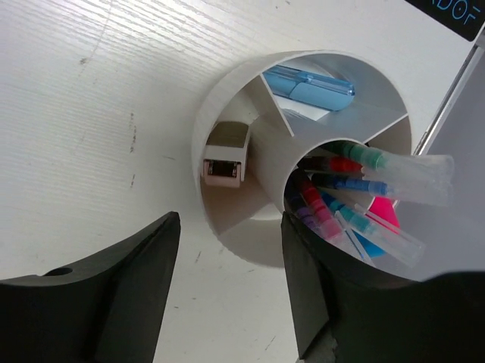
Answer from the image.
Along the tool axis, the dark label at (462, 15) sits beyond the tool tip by 216 millimeters.
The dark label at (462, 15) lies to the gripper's right.
